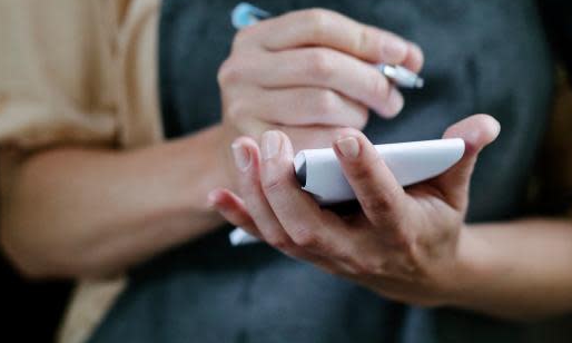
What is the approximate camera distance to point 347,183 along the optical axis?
1.30 ft

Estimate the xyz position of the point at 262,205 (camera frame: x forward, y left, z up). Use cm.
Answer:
(41, 1, -2)

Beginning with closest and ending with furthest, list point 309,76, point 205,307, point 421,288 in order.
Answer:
1. point 309,76
2. point 421,288
3. point 205,307

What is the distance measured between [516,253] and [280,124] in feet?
0.75

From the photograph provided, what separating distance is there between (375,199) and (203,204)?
20 cm

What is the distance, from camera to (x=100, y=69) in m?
0.64

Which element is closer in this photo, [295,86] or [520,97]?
[295,86]

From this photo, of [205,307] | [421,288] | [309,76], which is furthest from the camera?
[205,307]

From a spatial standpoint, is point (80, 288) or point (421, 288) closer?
point (421, 288)

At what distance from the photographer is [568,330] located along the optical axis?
1.02 meters

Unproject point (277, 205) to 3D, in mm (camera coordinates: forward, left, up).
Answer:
(403, 4, -15)

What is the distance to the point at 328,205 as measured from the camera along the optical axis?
1.39 feet

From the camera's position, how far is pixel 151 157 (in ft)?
1.96

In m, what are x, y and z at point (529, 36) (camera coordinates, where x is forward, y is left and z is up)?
(0.61, -0.16, 0.09)

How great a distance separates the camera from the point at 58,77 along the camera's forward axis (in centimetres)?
63

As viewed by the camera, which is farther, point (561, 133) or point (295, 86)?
point (561, 133)

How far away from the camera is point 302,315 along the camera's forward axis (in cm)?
61

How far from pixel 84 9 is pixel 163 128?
0.32 feet

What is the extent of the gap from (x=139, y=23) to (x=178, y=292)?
0.19 meters

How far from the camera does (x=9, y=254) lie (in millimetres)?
705

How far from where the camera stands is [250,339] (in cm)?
61

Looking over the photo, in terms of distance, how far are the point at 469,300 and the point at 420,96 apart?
14 centimetres

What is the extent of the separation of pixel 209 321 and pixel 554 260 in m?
0.24
